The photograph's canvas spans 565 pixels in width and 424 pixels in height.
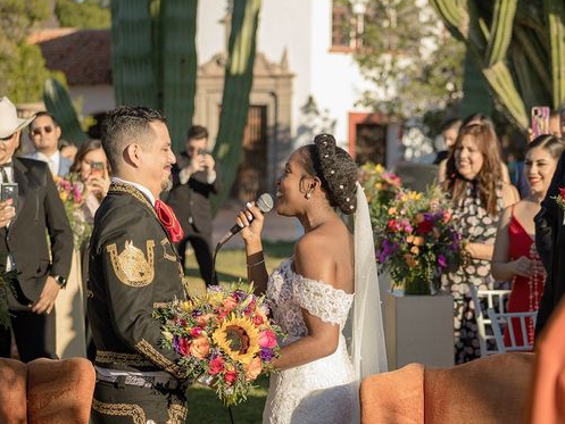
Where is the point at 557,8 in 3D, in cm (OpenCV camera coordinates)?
(355, -262, 1419)

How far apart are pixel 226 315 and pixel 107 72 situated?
34785 millimetres

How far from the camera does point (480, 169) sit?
7.81 metres

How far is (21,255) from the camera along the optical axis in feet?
22.8

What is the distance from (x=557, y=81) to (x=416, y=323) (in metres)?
7.47

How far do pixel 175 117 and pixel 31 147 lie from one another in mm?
10375

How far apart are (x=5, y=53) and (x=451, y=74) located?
12447 millimetres

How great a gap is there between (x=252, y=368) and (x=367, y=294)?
992 mm

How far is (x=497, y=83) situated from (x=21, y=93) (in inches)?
751

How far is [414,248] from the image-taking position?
7202mm

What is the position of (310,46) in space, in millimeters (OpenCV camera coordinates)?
(924, -5396, 35969)

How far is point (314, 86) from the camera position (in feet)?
120

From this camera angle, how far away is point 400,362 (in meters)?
7.34

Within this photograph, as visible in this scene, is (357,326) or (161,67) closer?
(357,326)

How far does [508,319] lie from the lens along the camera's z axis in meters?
6.80

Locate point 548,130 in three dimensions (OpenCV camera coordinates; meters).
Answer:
(2.36, -0.73, 9.79)

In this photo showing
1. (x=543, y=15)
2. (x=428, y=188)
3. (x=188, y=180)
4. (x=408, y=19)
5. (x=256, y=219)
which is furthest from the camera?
(x=408, y=19)

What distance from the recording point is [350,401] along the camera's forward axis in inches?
179

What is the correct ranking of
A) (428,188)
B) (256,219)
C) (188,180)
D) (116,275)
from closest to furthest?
1. (116,275)
2. (256,219)
3. (428,188)
4. (188,180)

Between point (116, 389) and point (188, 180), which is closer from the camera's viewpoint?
point (116, 389)

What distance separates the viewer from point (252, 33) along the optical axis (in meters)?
18.4

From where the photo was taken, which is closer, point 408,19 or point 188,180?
point 188,180

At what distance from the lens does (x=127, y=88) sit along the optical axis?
16987mm
